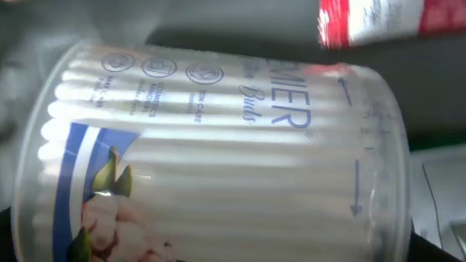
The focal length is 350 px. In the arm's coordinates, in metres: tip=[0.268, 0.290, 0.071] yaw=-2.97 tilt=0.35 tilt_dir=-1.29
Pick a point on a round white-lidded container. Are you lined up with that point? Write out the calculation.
Round white-lidded container: pixel (211, 174)
Where the gripper would land: (183, 221)
Offset right in the picture ≈ 0.007 m
Offset up in the picture ≈ 0.022 m
Picture right, in the arm's axes = (cos(yaw), sin(yaw)) = (cos(-2.97), sin(-2.97)) = (-0.985, -0.171)
Picture up, in the arm's axes = (-sin(yaw), cos(yaw)) = (0.171, -0.985)
Move = offset right × picture right + offset up × picture up = 0.007 × (-0.985, -0.171) + 0.022 × (0.171, -0.985) = (-0.003, -0.023) m
New position = tip + move = (0.268, 0.290) + (-0.003, -0.023) = (0.265, 0.267) m
Distance to move = √((-0.003)² + (-0.023)²) = 0.023 m
Lined up (within 0.02 m)? 0.023 ≥ 0.02, so no
